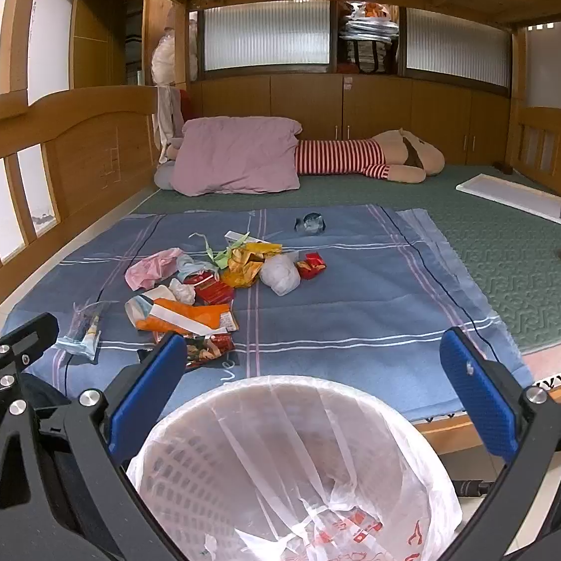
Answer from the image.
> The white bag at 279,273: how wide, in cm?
Looks like 6 cm.
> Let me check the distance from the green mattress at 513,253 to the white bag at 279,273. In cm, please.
60 cm
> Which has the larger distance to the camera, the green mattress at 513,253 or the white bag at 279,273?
The more distant is the green mattress.
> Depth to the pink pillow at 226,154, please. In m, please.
It's 1.12 m away.
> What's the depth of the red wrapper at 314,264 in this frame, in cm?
60 cm.
